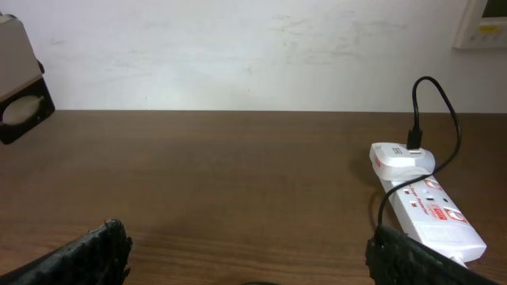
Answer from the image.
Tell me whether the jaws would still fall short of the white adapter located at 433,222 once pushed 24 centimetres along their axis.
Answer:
nope
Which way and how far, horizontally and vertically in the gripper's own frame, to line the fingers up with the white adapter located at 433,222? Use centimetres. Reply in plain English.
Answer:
The alignment correction needed for the white adapter located at 433,222 in the end effector's frame is 20 centimetres to the right and 12 centimetres down.
